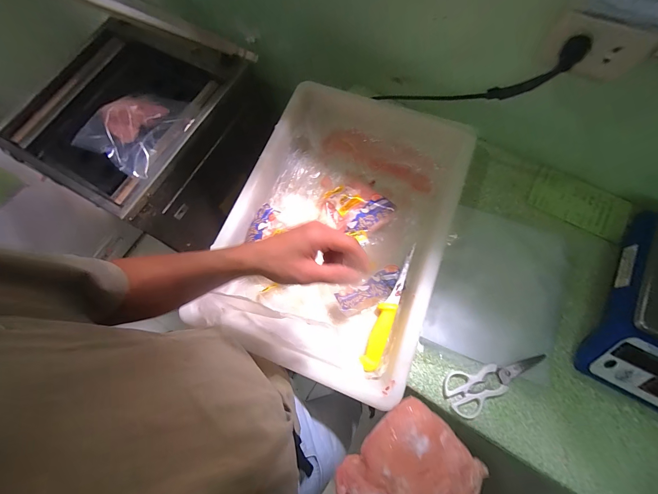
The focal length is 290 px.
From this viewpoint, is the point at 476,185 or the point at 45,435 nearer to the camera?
the point at 45,435

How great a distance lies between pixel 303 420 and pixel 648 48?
0.768 m

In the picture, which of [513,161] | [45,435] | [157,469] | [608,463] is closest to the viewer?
[45,435]

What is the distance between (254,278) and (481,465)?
1.525ft

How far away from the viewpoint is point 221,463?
26.8 cm

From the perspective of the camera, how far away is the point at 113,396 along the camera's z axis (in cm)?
22.8

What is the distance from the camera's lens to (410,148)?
667 mm

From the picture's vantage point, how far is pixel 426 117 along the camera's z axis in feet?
2.110

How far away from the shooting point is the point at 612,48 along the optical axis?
0.407 meters

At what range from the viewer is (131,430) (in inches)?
8.90

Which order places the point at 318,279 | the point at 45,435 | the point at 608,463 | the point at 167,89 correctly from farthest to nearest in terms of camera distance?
1. the point at 167,89
2. the point at 608,463
3. the point at 318,279
4. the point at 45,435

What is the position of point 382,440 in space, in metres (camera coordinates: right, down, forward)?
(0.061, 0.219, 0.327)

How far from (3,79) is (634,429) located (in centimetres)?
217.0

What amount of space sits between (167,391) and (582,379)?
0.681m

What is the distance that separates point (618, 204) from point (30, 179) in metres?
1.651

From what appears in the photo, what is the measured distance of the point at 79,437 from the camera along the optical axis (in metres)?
0.189

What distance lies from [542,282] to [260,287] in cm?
57.3

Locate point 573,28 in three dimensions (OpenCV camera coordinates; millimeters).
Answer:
(356, -318, 420)

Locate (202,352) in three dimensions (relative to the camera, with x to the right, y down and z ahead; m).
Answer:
(-0.166, 0.138, 0.377)

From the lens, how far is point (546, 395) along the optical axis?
52.4 cm

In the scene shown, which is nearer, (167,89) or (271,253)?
(271,253)

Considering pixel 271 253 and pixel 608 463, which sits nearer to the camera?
pixel 271 253

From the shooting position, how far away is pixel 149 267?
1.147 ft
